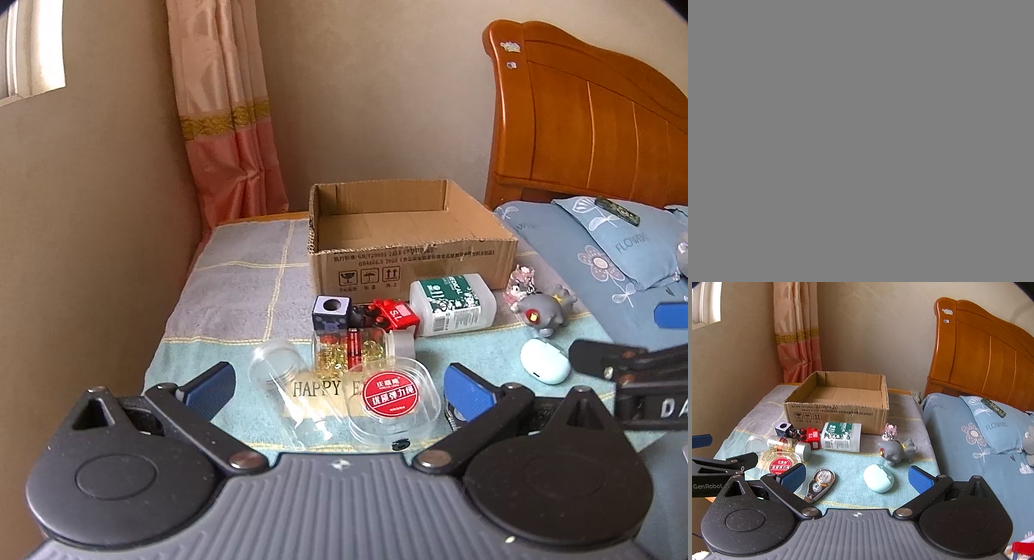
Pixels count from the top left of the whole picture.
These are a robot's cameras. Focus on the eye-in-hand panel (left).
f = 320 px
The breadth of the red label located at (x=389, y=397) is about 46mm.
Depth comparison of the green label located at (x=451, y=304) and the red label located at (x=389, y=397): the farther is the green label.
